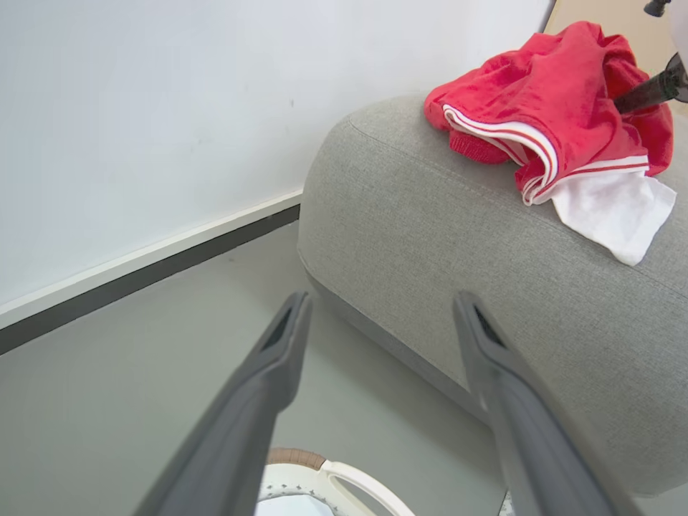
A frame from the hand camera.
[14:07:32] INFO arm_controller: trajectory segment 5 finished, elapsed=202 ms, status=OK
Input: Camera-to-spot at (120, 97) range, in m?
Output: 0.439 meters
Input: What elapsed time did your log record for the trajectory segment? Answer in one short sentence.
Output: The log recorded an elapsed time of 202 ms.
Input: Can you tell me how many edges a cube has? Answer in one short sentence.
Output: A cube has 12 edges.
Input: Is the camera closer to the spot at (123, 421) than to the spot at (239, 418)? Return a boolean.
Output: false
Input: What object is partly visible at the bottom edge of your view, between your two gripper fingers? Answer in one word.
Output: Basket
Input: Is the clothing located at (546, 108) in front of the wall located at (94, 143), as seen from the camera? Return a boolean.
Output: true
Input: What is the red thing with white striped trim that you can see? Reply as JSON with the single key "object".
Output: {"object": "clothing"}
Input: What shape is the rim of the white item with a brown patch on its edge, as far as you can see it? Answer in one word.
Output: Round
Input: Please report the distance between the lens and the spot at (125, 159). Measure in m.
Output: 0.480 meters
